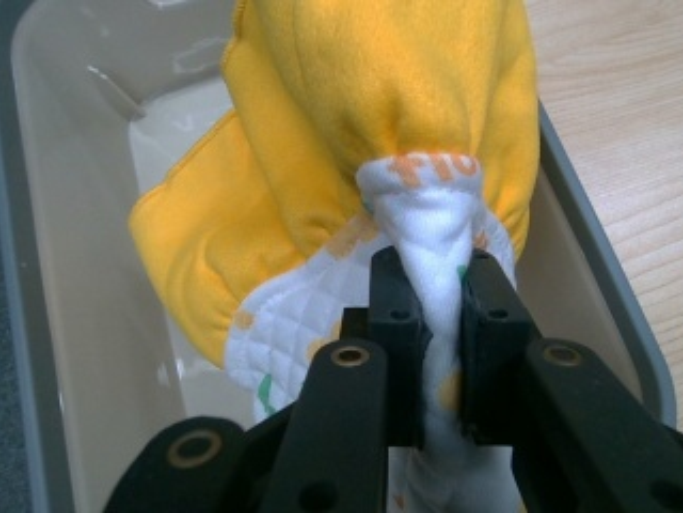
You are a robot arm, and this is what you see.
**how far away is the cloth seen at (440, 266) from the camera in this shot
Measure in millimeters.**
It's 88 mm away.

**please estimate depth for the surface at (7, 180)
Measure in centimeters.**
About 17.8 cm from the camera.

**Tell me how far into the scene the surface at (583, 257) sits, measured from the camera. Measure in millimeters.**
151 mm, roughly.

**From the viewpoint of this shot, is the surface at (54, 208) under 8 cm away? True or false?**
False

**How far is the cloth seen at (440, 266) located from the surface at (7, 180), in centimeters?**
Approximately 16.8 cm.

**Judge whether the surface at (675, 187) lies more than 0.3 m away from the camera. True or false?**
False

